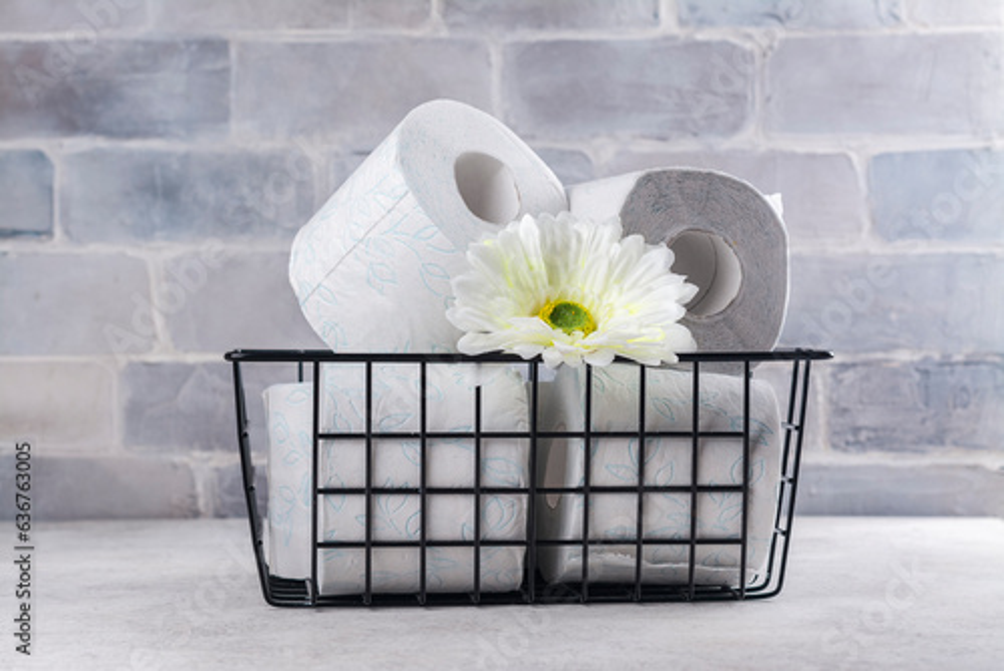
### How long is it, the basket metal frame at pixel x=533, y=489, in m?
0.23

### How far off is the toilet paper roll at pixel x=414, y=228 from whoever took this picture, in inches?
26

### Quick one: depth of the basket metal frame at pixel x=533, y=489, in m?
0.66

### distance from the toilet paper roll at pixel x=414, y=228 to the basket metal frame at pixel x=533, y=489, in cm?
12

